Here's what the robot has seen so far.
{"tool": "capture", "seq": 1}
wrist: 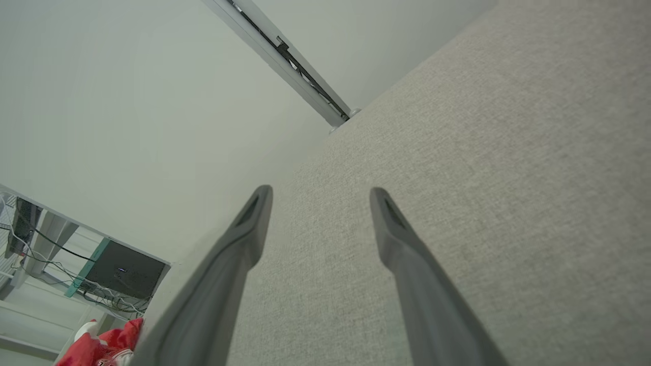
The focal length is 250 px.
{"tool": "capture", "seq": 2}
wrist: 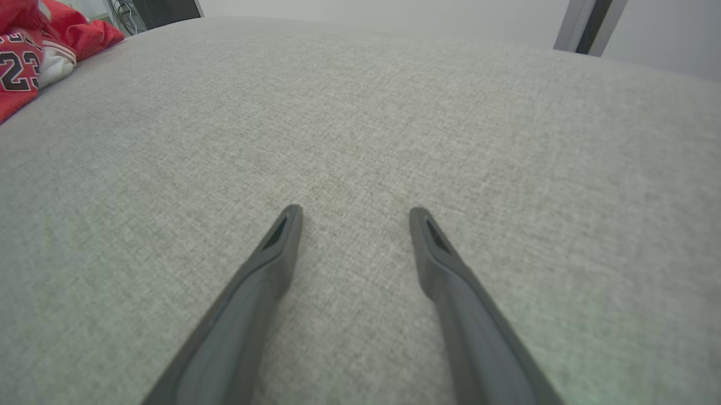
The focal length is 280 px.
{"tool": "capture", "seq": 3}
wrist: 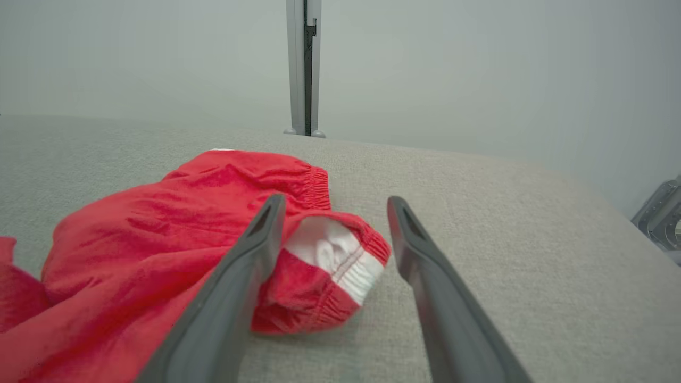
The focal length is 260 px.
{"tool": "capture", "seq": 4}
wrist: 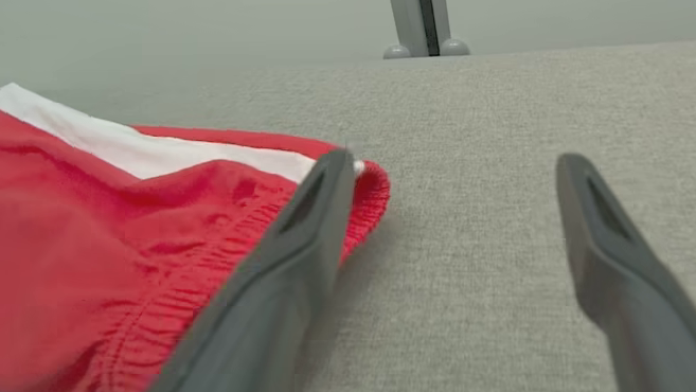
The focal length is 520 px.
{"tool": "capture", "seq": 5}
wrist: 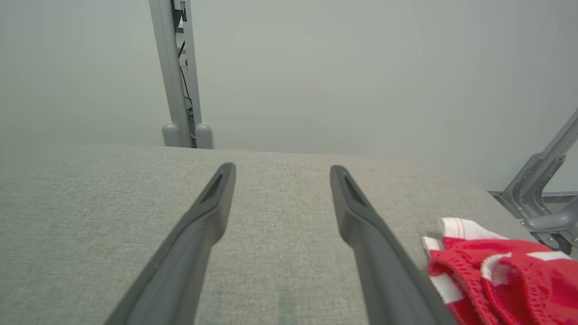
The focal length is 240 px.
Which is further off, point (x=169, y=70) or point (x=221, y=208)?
Point (x=169, y=70).
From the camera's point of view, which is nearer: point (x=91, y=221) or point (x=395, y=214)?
Point (x=91, y=221).
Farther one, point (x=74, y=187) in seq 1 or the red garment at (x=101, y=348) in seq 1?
Point (x=74, y=187) in seq 1.
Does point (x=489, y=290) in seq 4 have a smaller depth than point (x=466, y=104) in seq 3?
Yep.
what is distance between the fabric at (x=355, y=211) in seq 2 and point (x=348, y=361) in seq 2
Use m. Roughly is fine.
Around 0.05 metres.
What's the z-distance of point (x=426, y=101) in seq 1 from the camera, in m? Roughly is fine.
Around 0.26 metres.
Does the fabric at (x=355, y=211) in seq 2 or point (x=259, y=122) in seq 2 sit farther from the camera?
Point (x=259, y=122) in seq 2.
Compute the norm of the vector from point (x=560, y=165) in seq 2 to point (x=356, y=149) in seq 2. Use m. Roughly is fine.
Around 0.08 metres.
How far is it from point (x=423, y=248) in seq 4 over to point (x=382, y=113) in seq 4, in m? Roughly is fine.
Around 0.12 metres.
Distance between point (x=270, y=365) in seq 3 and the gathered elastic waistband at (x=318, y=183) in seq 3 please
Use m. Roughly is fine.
Around 0.14 metres.
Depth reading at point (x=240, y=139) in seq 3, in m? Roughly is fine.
Around 0.37 metres.
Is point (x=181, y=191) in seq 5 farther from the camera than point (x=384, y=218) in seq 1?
Yep.
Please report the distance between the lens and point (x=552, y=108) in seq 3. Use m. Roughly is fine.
Around 0.60 metres.
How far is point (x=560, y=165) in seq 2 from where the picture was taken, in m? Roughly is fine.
Around 0.11 metres.
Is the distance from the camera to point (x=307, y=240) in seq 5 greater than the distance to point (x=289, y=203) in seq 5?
Nope.
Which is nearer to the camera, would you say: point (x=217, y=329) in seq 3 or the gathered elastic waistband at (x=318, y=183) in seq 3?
Point (x=217, y=329) in seq 3.
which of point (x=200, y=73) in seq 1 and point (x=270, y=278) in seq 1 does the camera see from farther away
Point (x=200, y=73) in seq 1.
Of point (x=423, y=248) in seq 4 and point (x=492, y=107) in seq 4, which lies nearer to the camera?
Point (x=423, y=248) in seq 4.
